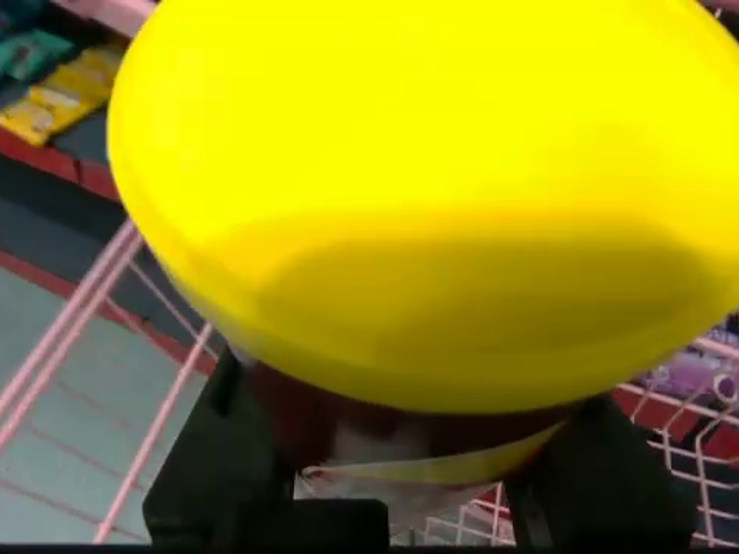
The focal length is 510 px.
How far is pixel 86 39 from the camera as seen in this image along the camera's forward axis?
31.64 inches

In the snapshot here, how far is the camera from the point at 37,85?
73.4 centimetres

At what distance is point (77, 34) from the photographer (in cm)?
80.7

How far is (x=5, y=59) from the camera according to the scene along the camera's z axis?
74.8cm

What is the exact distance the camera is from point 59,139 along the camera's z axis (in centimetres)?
68.1

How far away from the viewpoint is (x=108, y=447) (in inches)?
36.16

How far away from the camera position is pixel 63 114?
0.700 metres

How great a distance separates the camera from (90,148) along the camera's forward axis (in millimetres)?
675

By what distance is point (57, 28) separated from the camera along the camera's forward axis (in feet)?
2.671
